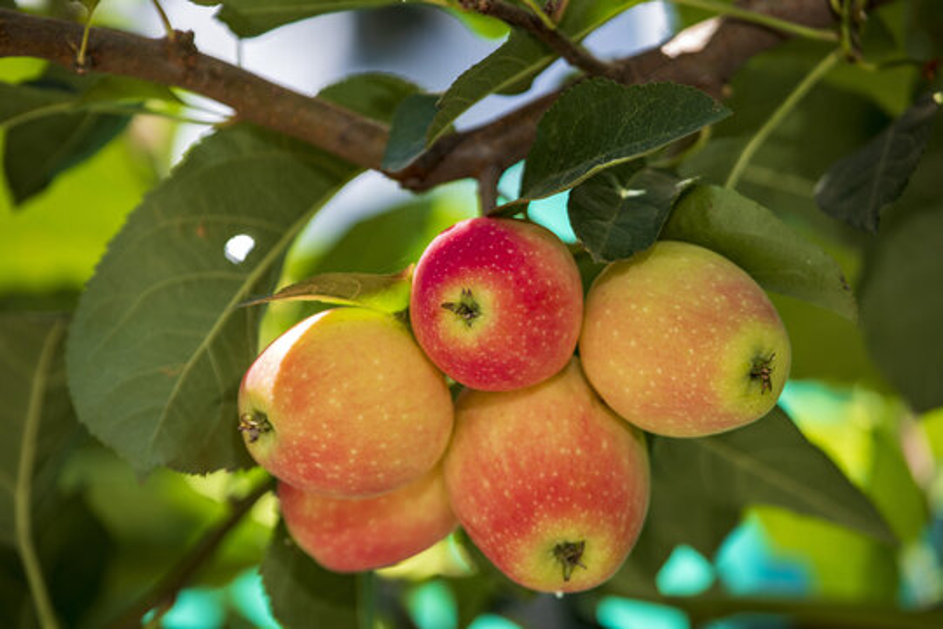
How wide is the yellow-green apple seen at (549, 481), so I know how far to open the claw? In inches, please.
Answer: 1.6 inches.
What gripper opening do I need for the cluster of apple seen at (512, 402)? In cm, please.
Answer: 9.9 centimetres.
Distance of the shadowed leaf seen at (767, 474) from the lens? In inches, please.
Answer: 13.4 inches.
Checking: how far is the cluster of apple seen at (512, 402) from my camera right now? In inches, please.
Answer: 11.3 inches.
